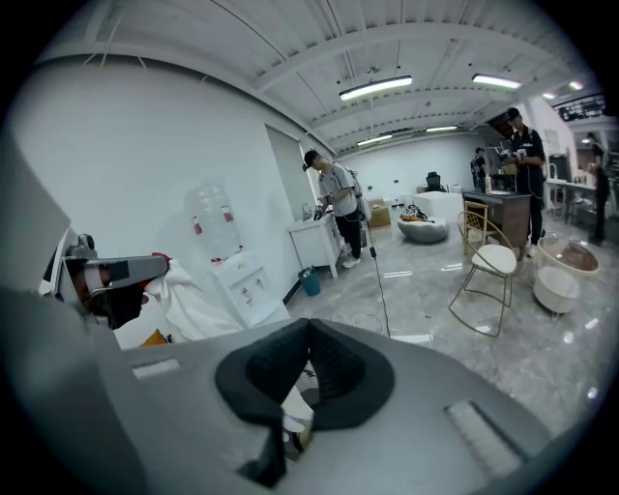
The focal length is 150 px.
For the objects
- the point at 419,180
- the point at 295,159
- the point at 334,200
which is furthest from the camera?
the point at 419,180

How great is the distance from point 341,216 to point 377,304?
1145 millimetres

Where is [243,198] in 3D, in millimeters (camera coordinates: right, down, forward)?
(-645, -466, 1279)

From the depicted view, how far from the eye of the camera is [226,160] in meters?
1.123

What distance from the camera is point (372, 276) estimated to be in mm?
1675

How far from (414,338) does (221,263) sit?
134.6cm

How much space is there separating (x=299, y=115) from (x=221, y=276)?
3312 millimetres

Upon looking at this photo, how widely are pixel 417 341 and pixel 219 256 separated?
1380mm

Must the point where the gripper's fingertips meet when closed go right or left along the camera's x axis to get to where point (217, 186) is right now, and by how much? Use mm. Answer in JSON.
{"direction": "left", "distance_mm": 538}

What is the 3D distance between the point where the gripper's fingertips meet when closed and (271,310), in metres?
0.896

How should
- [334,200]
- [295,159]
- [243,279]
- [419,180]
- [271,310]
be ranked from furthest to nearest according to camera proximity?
1. [419,180]
2. [295,159]
3. [334,200]
4. [271,310]
5. [243,279]

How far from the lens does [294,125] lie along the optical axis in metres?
2.544

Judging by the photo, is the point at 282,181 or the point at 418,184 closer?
the point at 282,181

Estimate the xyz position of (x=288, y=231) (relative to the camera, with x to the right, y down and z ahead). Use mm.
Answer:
(-291, -209, 1890)

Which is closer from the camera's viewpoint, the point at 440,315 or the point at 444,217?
the point at 440,315

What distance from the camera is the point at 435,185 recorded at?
3739 millimetres

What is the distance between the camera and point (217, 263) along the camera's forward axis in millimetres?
766

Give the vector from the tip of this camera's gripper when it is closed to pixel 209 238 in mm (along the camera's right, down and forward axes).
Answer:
(-558, -104, 609)

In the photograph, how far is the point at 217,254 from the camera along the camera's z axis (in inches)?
29.84

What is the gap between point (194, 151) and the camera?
84.0 cm

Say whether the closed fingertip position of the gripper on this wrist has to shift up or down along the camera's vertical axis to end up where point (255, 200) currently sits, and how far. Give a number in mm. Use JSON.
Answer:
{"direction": "up", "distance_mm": 542}

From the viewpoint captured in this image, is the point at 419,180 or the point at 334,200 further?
the point at 419,180

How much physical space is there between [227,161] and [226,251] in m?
0.933

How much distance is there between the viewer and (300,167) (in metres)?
2.871

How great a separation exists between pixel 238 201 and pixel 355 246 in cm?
158.7

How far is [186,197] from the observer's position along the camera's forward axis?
70.2cm

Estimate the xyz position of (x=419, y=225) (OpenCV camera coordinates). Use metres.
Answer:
(1.674, -0.336, 1.936)
